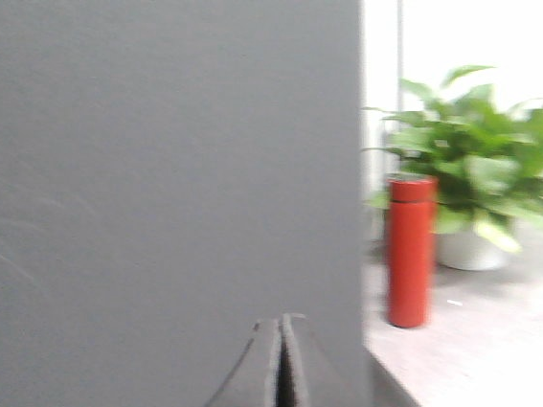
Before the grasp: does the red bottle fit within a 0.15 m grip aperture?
yes
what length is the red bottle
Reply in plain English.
The actual length of the red bottle is close to 0.240 m.
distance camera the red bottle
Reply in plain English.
The red bottle has a depth from the camera of 0.710 m.
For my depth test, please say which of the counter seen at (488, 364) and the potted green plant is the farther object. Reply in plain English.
Of the counter and the potted green plant, the one farther from the camera is the potted green plant.
